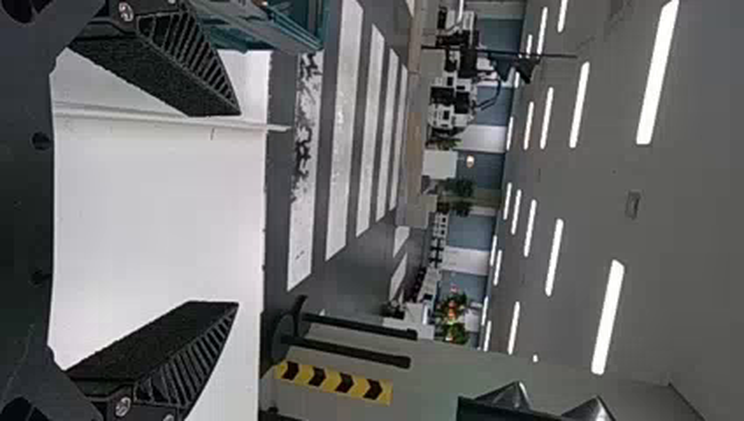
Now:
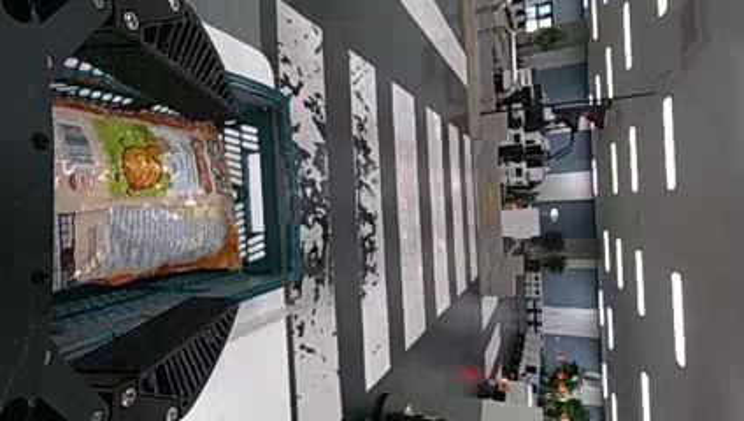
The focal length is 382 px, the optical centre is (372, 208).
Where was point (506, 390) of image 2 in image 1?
[405, 310]
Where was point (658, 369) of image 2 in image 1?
[529, 298]
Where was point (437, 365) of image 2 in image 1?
[351, 280]
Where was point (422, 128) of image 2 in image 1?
[366, 47]
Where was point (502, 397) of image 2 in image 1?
[401, 316]
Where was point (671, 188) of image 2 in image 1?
[572, 146]
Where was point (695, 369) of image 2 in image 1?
[559, 298]
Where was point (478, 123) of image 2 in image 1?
[417, 56]
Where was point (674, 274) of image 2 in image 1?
[559, 221]
